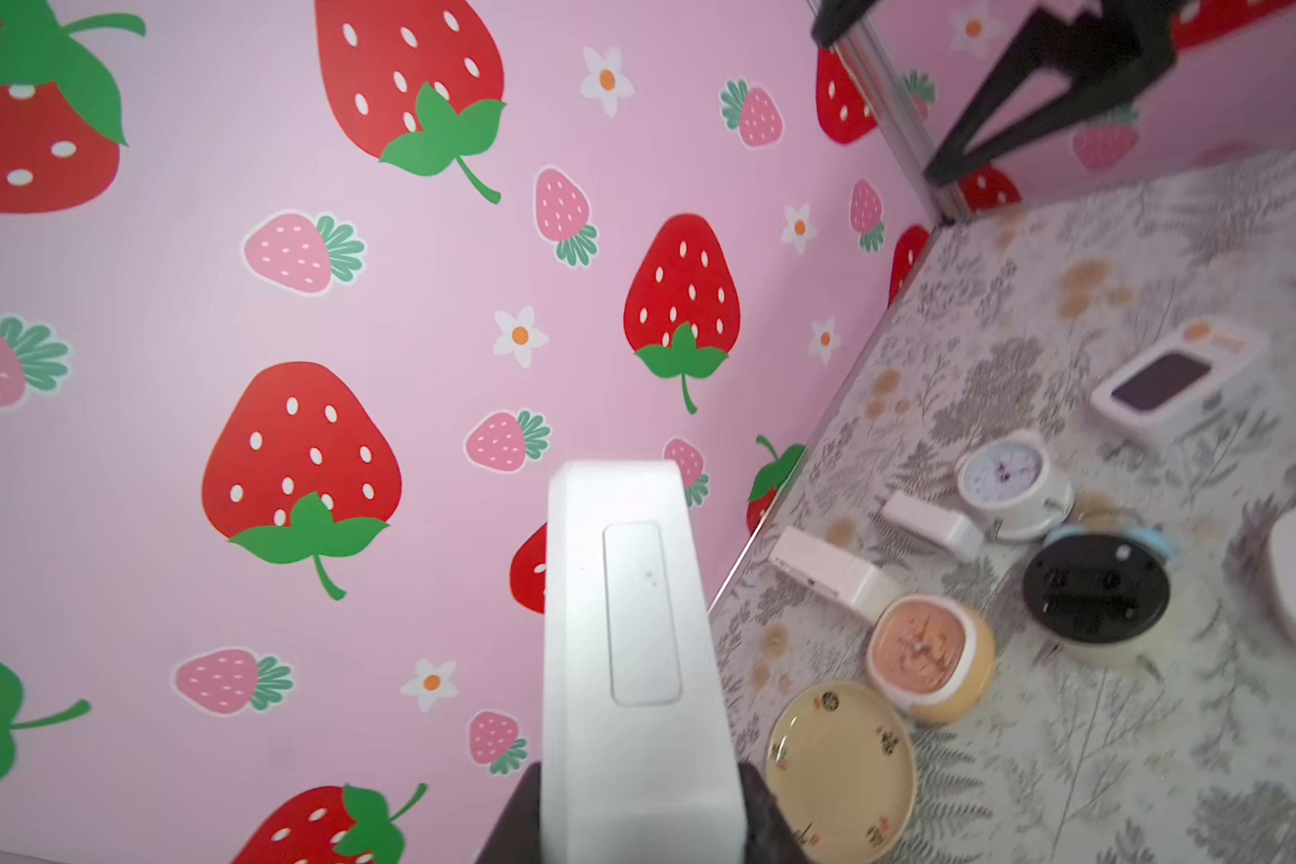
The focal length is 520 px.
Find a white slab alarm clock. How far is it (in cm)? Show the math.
Position in the image: (1199, 372)
Edge pixels: (1159, 340), (1206, 416)
Span in pixels = sqrt((1206 - 1159)^2 + (416 - 340)^2) = 89 px
Physical span: about 7.2 cm
Distance from the camera = focal length * physical span / span in pixels = 520 * 7.2 / 89 = 42.1 cm
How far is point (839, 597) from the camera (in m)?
0.524
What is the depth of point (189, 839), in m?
0.458
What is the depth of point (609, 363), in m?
0.619
